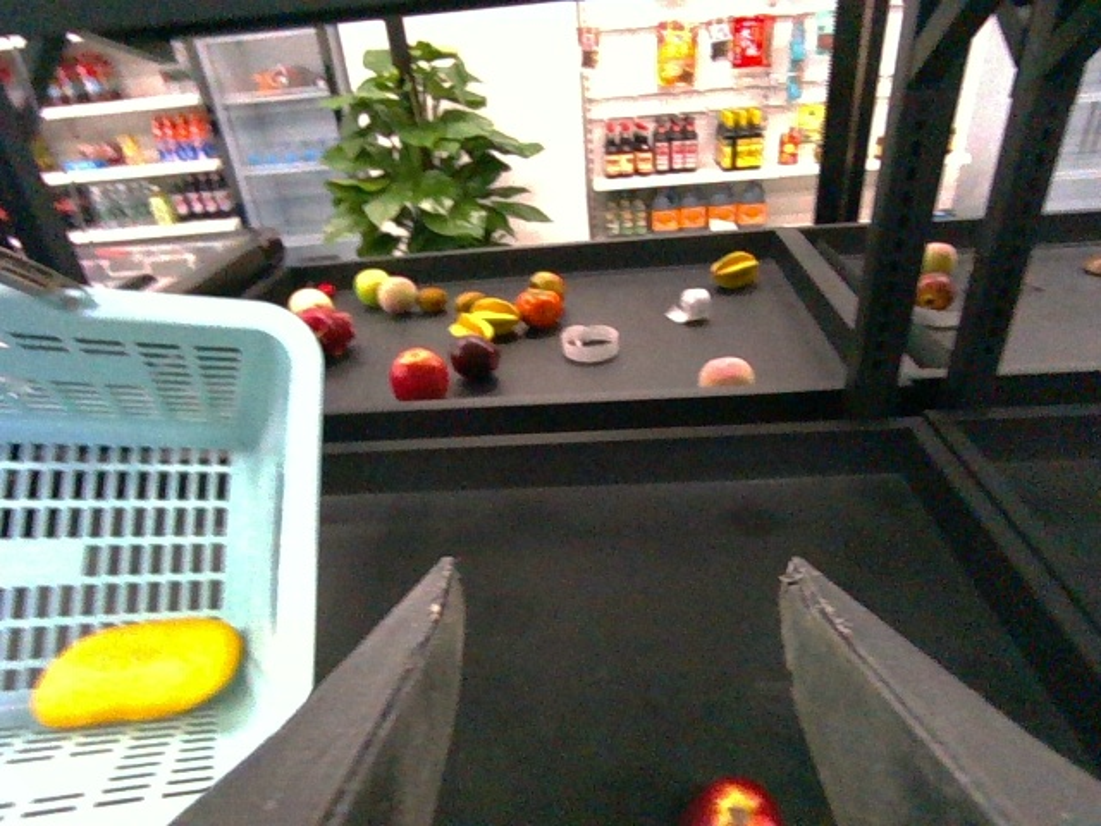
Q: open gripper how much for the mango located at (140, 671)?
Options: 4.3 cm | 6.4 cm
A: 6.4 cm
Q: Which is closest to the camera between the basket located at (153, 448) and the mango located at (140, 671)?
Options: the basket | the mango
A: the mango
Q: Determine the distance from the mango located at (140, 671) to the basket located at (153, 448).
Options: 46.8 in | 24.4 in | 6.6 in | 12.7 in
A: 6.6 in
